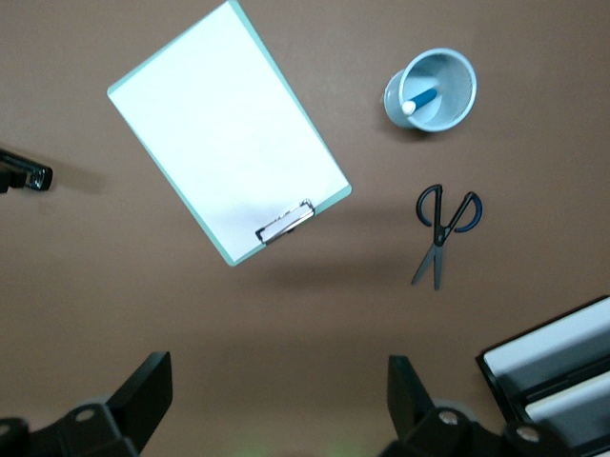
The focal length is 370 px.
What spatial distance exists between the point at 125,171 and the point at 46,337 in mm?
316

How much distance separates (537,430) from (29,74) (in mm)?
670

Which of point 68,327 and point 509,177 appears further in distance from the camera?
point 68,327

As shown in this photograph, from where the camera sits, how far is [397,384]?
0.130 metres

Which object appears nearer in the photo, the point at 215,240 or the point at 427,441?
the point at 427,441

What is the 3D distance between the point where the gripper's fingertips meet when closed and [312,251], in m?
0.404

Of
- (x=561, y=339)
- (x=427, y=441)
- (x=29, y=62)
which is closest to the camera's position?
(x=427, y=441)

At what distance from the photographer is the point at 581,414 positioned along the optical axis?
48.9 cm

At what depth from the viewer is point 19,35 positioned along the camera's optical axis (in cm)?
50.1

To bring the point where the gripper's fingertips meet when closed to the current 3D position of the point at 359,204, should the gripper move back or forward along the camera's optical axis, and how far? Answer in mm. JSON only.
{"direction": "forward", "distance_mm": 386}

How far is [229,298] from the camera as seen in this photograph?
58.5 cm

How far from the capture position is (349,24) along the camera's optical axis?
0.495 metres

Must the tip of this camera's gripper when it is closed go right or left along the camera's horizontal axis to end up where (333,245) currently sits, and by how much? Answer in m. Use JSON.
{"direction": "right", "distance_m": 0.050}

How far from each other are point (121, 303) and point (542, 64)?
0.718 meters

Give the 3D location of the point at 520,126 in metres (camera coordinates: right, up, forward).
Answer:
(0.305, 0.149, 0.522)

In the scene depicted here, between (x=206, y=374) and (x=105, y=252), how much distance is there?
10.12 inches

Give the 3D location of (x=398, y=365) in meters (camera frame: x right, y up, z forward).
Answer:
(0.034, -0.050, 0.137)

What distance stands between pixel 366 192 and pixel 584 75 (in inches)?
13.36

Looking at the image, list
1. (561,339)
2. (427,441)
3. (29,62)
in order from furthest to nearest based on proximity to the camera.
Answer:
1. (561,339)
2. (29,62)
3. (427,441)

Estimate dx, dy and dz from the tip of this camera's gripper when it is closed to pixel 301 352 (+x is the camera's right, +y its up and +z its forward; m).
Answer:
(0.002, -0.141, 0.441)

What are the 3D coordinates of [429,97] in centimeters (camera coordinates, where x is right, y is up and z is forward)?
(15.3, 16.7, 46.0)

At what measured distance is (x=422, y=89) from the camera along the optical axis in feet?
1.665

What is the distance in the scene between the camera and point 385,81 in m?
0.511

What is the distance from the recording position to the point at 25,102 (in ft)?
1.708

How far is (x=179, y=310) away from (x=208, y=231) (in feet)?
0.465

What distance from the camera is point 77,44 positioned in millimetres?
503

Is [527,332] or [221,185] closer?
[221,185]
